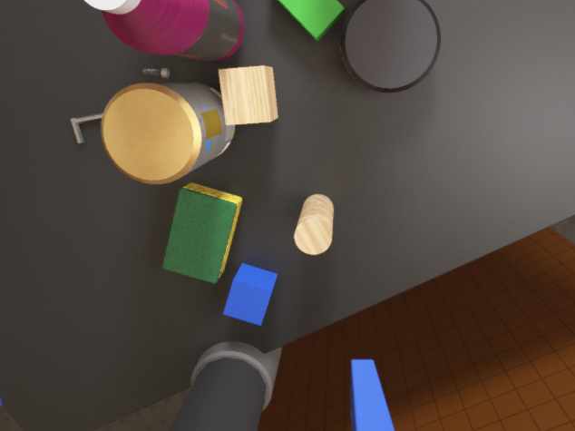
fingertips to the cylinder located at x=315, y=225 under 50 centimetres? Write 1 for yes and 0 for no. 1
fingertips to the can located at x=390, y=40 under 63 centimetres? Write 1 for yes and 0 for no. 1
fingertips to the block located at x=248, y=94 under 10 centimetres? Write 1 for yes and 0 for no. 0
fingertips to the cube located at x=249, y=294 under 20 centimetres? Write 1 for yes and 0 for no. 0
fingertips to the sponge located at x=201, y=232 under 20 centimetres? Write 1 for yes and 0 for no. 0
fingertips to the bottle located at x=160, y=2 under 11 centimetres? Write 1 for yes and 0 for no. 0
